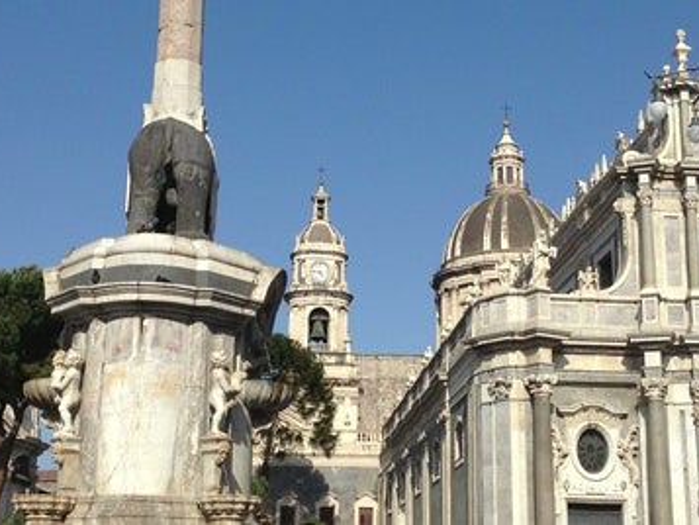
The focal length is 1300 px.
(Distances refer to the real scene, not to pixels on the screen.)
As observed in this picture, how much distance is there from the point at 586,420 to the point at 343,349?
42577 millimetres

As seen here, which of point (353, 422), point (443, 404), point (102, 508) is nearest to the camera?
point (102, 508)

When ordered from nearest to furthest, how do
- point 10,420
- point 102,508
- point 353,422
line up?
point 102,508 < point 10,420 < point 353,422

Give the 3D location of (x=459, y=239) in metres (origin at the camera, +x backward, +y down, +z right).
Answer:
(-78.89, -1.37, 6.69)

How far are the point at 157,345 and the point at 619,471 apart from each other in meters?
23.5

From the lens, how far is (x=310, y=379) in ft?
185

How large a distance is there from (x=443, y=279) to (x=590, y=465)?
4329 centimetres

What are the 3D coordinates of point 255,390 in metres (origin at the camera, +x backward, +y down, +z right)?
(-14.15, 1.40, -1.02)

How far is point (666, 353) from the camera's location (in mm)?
34352

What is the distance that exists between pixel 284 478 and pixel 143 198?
52.0 metres

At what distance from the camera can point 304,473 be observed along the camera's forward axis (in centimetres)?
6530

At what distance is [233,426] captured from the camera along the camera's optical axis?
45.7 feet

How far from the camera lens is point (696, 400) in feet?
111

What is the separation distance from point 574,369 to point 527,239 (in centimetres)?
4147

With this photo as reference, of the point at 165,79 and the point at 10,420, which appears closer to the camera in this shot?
the point at 165,79

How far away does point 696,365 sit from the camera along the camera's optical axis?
3412 cm

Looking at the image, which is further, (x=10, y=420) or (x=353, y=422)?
(x=353, y=422)

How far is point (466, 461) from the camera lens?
36914mm

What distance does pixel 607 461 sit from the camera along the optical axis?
113ft

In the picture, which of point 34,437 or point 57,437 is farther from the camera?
point 34,437

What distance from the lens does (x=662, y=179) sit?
35.7 metres

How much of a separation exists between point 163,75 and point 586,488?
2196 centimetres

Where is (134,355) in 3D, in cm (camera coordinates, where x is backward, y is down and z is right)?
(-1316, 94, -218)
